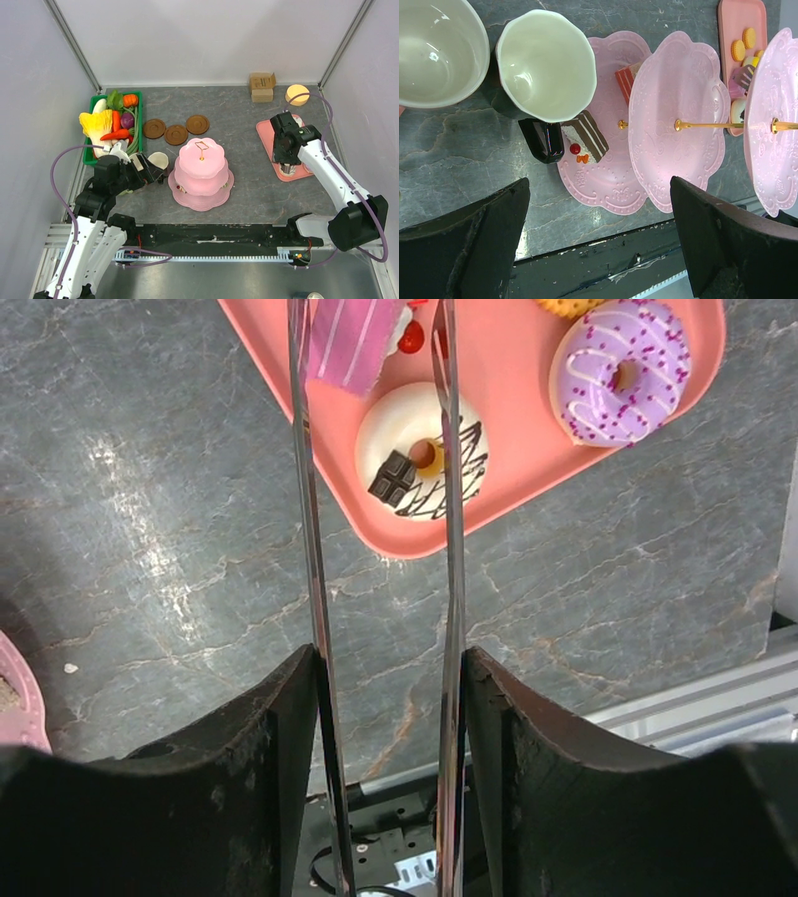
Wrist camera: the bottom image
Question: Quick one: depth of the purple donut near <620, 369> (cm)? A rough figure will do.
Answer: It's 25 centimeters away.

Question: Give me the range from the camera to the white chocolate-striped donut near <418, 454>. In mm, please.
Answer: 242 millimeters.

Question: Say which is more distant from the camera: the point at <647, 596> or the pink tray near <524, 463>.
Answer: The point at <647, 596> is deeper.

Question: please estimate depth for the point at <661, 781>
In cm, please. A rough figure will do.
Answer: It's about 4 centimeters away.

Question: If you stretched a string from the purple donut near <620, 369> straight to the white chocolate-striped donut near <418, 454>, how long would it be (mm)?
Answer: The distance is about 114 millimeters.

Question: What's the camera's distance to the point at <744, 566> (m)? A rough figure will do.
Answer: The point at <744, 566> sits about 0.34 meters away.

